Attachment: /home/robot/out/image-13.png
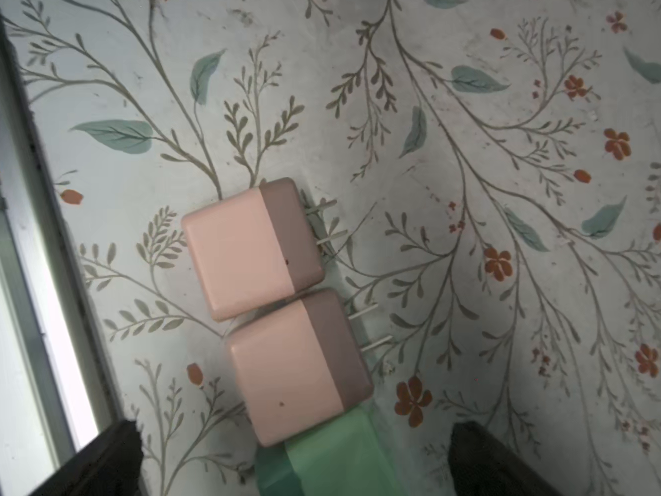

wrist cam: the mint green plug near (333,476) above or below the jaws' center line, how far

Down 35 mm

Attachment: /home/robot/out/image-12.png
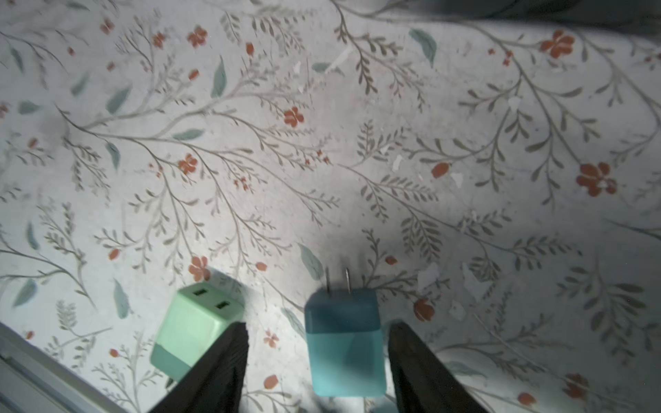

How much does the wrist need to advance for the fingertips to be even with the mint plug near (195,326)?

31 mm

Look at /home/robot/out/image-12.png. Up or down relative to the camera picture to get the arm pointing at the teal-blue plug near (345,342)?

Down

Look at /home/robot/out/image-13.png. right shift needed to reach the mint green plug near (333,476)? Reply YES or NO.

YES

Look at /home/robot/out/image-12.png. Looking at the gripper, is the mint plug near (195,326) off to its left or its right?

Left

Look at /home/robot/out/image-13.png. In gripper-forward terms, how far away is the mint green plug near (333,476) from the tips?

12 mm

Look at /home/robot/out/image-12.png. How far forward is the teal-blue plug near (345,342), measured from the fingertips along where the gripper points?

14 mm

